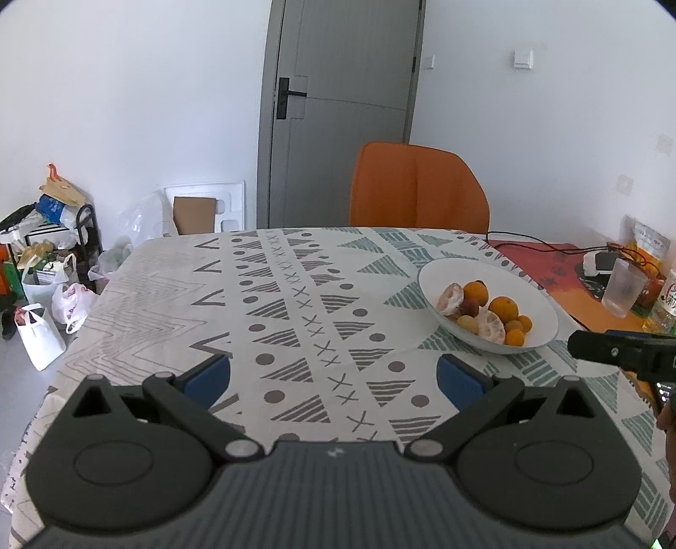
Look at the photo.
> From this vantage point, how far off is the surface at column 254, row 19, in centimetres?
It's about 115.1 cm away.
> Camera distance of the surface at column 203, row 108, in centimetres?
Its depth is about 134.0 cm.
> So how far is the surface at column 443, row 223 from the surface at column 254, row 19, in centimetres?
The distance is about 140.7 cm.
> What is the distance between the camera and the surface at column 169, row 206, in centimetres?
The camera is 148.6 cm from the surface at column 169, row 206.
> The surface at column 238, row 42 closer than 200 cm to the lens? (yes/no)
yes
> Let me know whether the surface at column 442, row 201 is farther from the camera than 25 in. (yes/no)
yes
